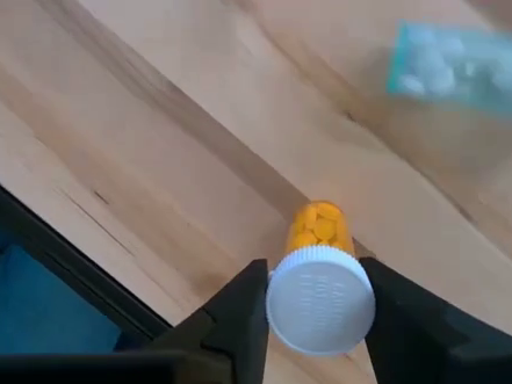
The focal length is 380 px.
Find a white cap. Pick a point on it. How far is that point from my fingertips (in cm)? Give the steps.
Where the fingertips would meet: at (316, 274), depth ≈ 10.9 cm
White cap: at (318, 294), depth ≈ 8.7 cm
Ahead = object depth - fingertip depth = 8.7 - 10.9 = -2.2 cm
Right of the fingertips ≈ -0.2 cm
Down from the fingertips ≈ 0.1 cm
Distance = sqrt(ahead^2 + right^2 + down^2) = sqrt((-2.2)^2 + (-0.2)^2 + 0.1^2) = 2.2 cm
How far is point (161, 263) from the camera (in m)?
0.177
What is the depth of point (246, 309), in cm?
7.4
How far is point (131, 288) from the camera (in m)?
0.184
